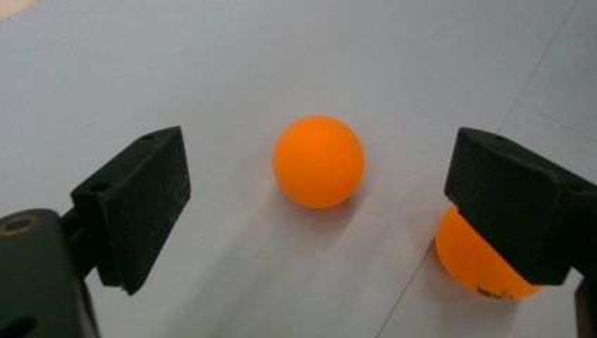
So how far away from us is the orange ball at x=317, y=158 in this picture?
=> 11.7 cm.
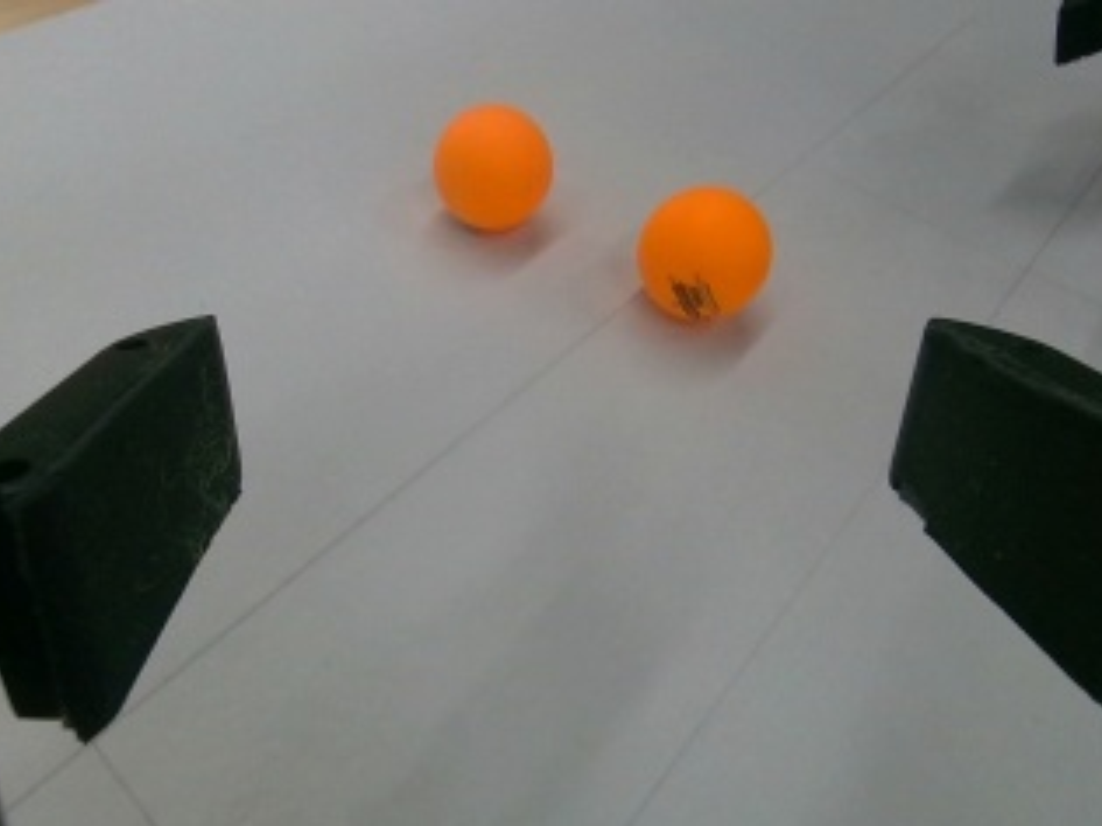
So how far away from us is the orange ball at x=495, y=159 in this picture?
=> 23.7 cm.
